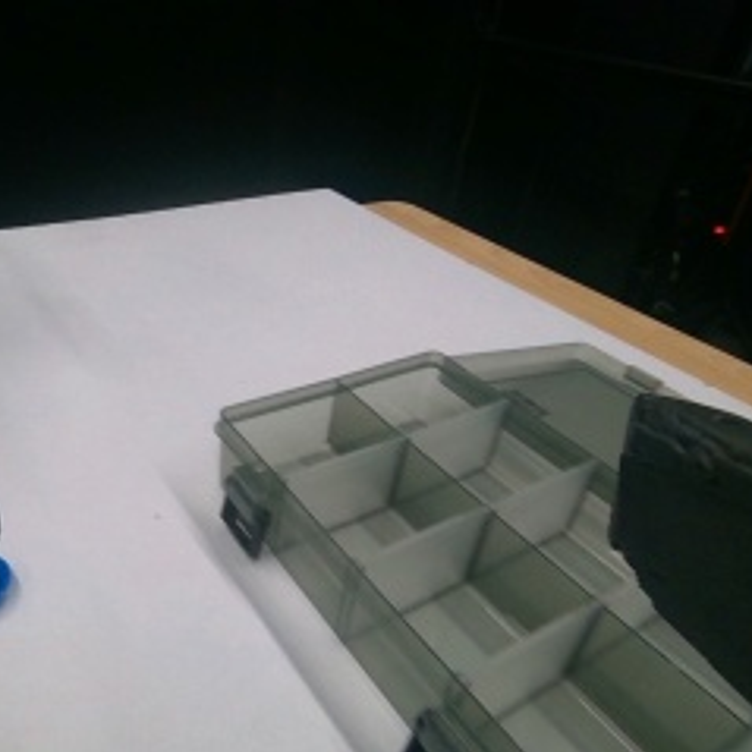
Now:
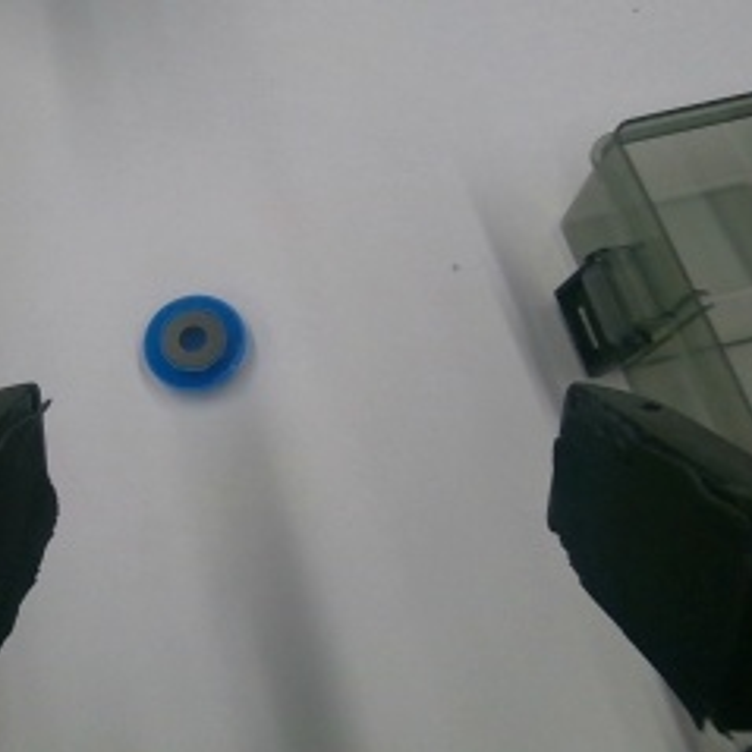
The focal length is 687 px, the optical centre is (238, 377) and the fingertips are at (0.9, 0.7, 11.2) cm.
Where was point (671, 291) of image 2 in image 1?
[268, 481]
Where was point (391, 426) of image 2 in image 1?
[127, 615]
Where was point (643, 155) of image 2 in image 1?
[245, 430]
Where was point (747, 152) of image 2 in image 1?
[308, 431]
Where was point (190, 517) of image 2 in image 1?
out of view
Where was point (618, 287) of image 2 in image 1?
[243, 489]
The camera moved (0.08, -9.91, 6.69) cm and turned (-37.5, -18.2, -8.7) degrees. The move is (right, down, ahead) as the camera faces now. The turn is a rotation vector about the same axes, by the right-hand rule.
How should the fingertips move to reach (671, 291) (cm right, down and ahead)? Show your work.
In image 1: (268, 481)
Lens distortion: small
Without the rotation = (268, 481) rotated by (37.5, 18.2, 8.7) degrees = (546, 10)
Parallax in y = 10 − 291 = -281 px
Pixels from centre = 10 − 377 = -367 px
Depth = (focal length × move down − pixels from centre × move ahead) ÷ parallax = (687 × (-9.91) − (-367) × 6.69) ÷ (-281) = (-6808.17 − (-2455.23)) ÷ (-281) = -4352.94 ÷ (-281) = 15.5 cm
Right of the camera = (x − centre x) × depth ÷ focal length = (671 − 238) × 15.5 ÷ 687 = 9.8 cm
Down from the camera = (y − centre y) × depth ÷ focal length = (291 − 377) × 15.5 ÷ 687 = -1.9 cm
Offset = (right, down, depth) − fingertips = (9.8, -1.9, 15.5) − (0.9, 0.7, 11.2) = (8.9, -2.6, 4.3) cm
Between the fingers? no
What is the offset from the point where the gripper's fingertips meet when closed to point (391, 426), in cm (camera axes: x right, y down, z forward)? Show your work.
In image 1: (127, 615)
Lens distortion: small
Without the rotation = (127, 615) rotated by (37.5, 18.2, 8.7) degrees = (355, 144)
Parallax in y = 144 − 426 = -282 px
Pixels from centre = 144 − 377 = -233 px
Depth = (focal length × move down − pixels from centre × move ahead) ÷ parallax = (687 × (-9.91) − (-233) × 6.69) ÷ (-282) = (-6808.17 − (-1558.77)) ÷ (-282) = -5249.4 ÷ (-282) = 18.6 cm
Right of the camera = (x − centre x) × depth ÷ focal length = (391 − 238) × 18.6 ÷ 687 = 4.1 cm
Down from the camera = (y − centre y) × depth ÷ focal length = (426 − 377) × 18.6 ÷ 687 = 1.3 cm
Offset = (right, down, depth) − fingertips = (4.1, 1.3, 18.6) − (0.9, 0.7, 11.2) = (3.2, 0.6, 7.4) cm
Between the fingers? no
